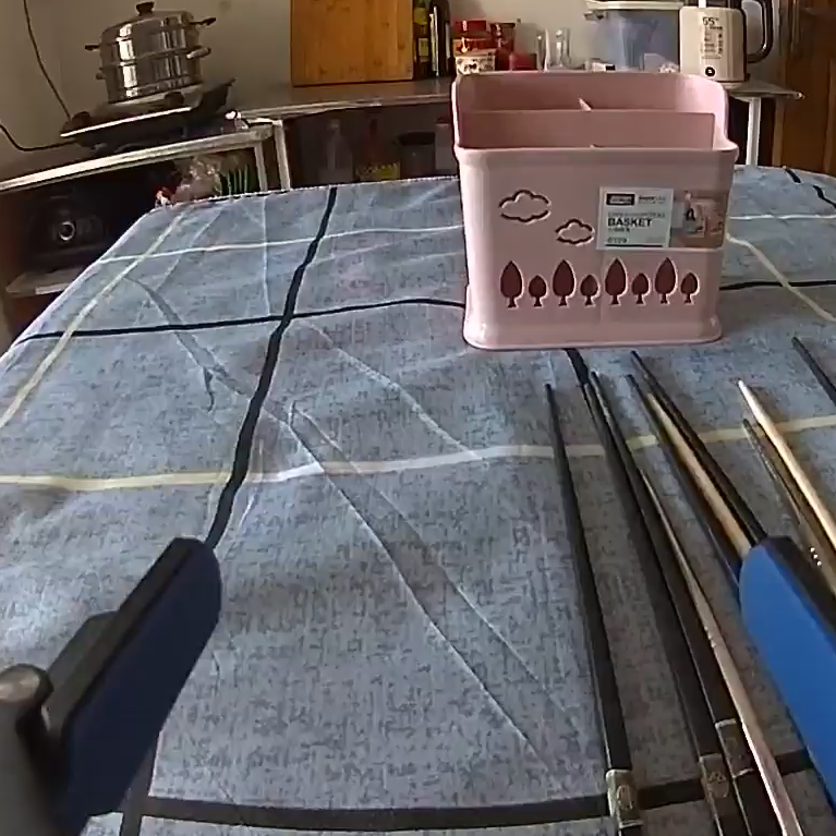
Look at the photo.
If this photo were mirrored left to right, would the part of the steel pot at (x=156, y=51) end up on the right half?
=> Yes
Would the NumPy slice img[:, img.shape[1] // 2:] include the part of the steel pot at (x=156, y=51)?
=> No
